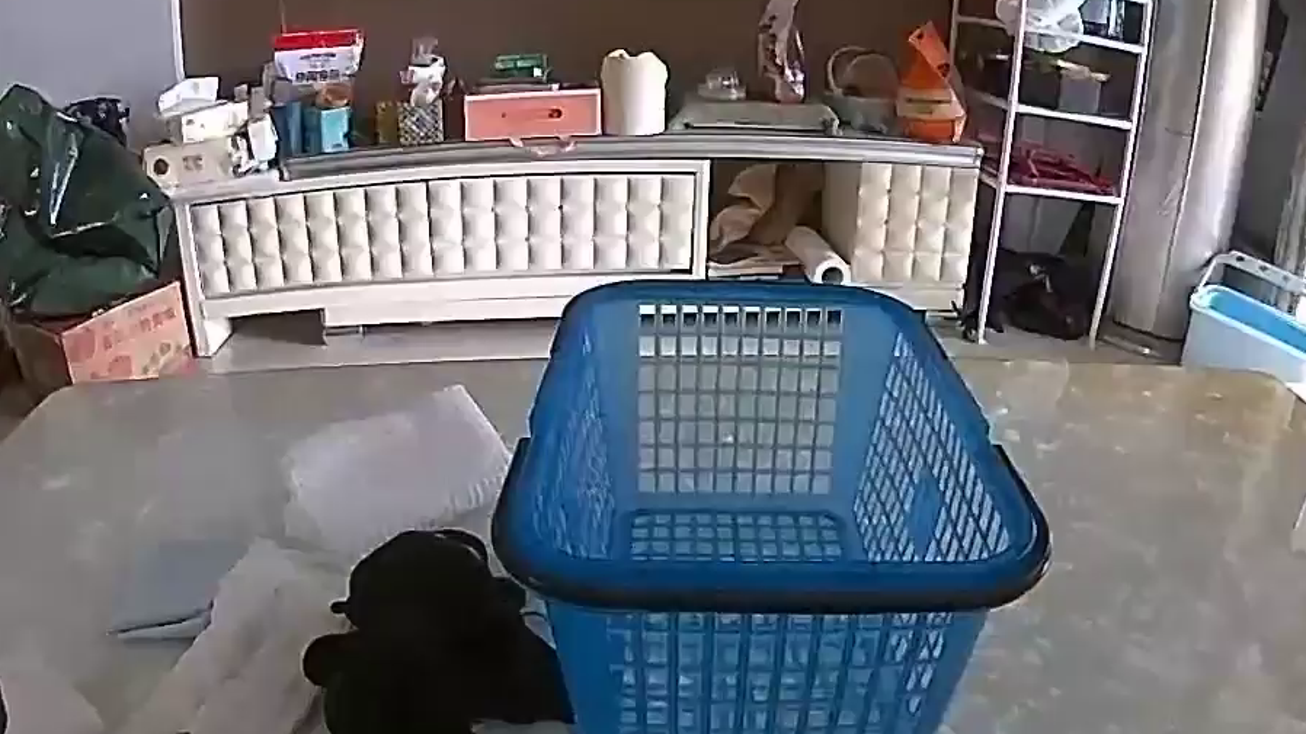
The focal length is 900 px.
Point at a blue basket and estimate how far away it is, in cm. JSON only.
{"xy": [761, 506], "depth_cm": 48.8}
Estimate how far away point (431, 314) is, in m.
1.698
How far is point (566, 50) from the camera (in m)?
1.712
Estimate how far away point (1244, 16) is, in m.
1.453
